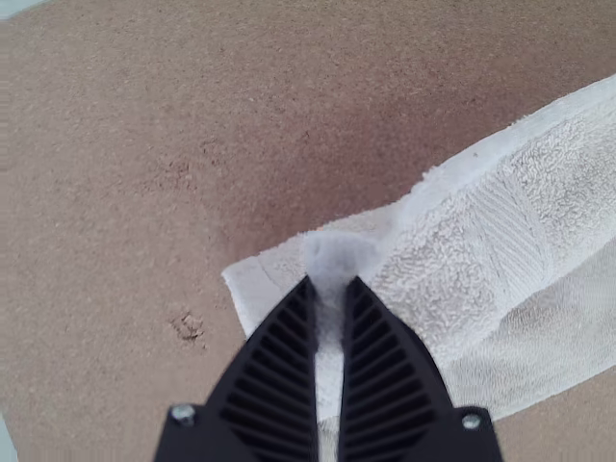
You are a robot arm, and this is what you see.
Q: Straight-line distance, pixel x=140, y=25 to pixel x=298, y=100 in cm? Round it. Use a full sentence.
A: The estimated distance from pixel x=298, y=100 to pixel x=140, y=25 is 9 centimeters.
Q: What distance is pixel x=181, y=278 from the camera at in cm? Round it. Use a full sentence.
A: Seen from the camera, pixel x=181, y=278 lies at a depth of 23 centimeters.
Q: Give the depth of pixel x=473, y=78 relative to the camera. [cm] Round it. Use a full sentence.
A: Pixel x=473, y=78 sits 25 centimeters from the camera.
